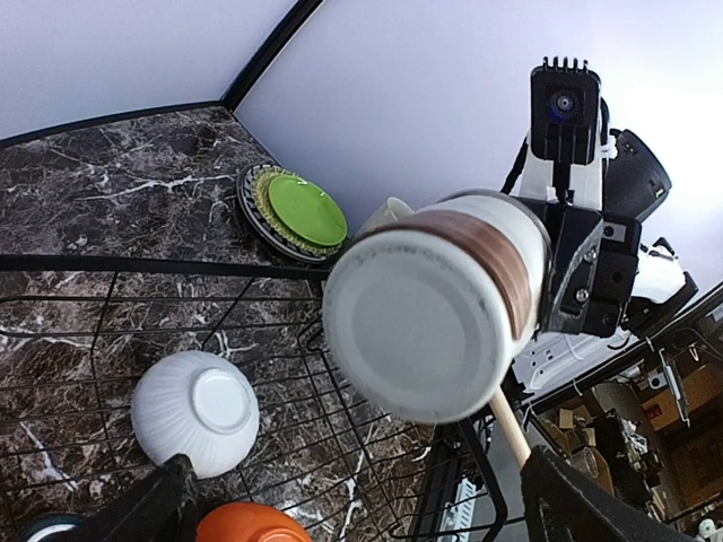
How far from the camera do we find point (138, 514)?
6.2 centimetres

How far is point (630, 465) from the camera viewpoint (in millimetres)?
2503

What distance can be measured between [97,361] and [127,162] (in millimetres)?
291

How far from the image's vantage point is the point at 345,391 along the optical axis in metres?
0.510

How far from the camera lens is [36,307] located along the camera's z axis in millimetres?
280

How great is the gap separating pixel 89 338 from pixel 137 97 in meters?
0.417

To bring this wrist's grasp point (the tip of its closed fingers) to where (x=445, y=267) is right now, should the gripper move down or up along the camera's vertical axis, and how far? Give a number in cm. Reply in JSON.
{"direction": "up", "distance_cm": 5.5}

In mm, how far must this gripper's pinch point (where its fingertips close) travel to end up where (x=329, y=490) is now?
334

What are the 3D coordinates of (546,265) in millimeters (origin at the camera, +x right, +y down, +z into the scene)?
(76, -3, 139)

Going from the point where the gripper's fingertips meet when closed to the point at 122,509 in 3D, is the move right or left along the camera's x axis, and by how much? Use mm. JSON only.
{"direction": "left", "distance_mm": 51}

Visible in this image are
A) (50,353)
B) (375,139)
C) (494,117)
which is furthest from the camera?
(375,139)

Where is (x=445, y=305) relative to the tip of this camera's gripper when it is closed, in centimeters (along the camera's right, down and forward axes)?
(2.3, -4.5, 0.9)

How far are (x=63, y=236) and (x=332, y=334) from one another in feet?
1.235

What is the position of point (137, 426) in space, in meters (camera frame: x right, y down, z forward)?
(-0.173, 0.124, 0.263)

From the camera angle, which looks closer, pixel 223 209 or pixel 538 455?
pixel 538 455

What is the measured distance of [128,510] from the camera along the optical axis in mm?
61

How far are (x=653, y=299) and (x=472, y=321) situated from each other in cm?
43.5

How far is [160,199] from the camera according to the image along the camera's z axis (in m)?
0.470

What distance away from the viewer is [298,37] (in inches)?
27.07

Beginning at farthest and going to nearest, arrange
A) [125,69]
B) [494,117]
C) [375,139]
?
[375,139] → [494,117] → [125,69]

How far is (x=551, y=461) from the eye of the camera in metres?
0.079

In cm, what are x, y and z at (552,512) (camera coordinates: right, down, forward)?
(5.0, 5.9, 7.4)

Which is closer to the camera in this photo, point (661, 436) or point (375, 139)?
point (375, 139)

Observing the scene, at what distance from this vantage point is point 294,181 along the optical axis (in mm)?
639

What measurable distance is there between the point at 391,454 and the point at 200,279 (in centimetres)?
34.4

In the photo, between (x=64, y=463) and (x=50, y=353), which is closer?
(x=64, y=463)

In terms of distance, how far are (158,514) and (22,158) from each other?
47.7 centimetres
